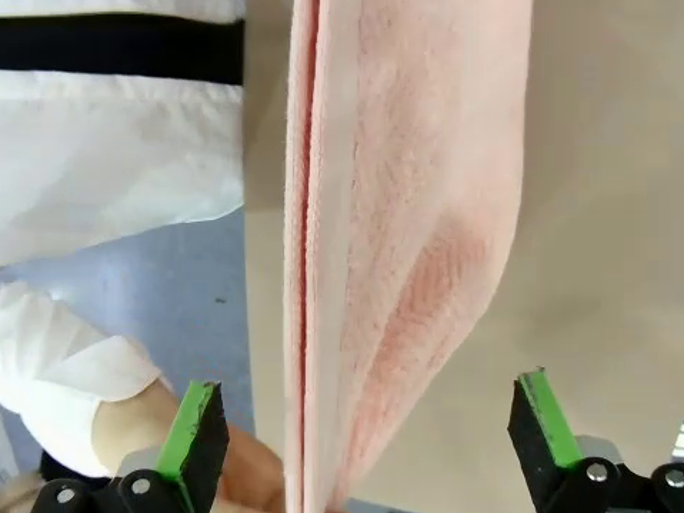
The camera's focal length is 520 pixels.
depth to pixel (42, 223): 452 mm
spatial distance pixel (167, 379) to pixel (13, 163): 1841 mm
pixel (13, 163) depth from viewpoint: 390 mm
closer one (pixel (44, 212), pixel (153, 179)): pixel (44, 212)
